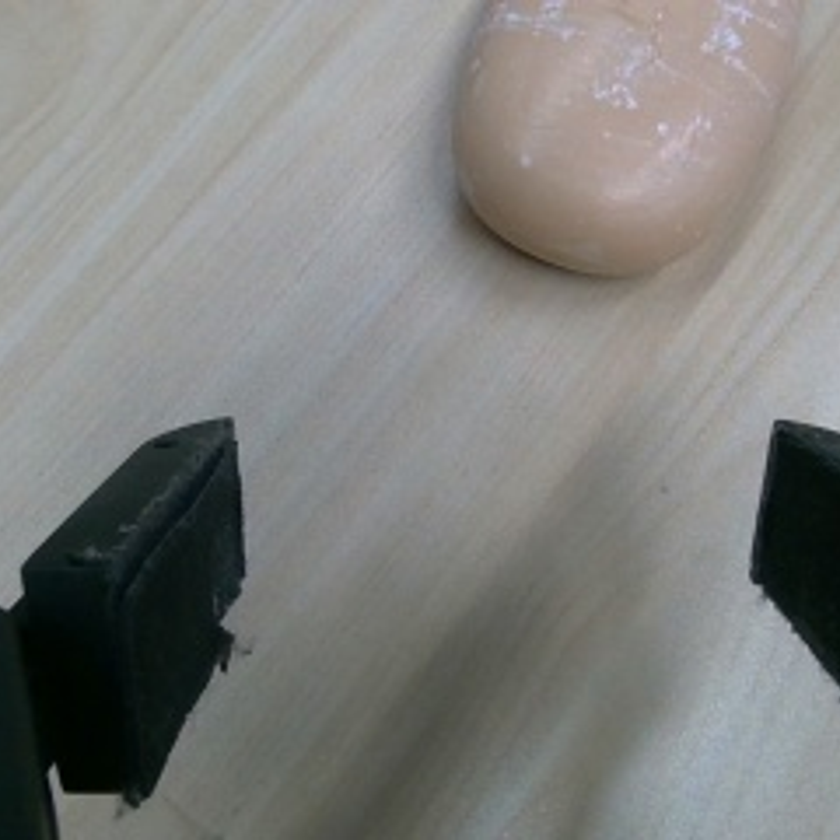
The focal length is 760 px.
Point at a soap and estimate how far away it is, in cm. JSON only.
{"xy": [621, 92], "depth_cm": 12.9}
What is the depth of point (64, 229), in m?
0.153
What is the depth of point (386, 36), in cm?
16.4
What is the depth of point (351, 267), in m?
0.151
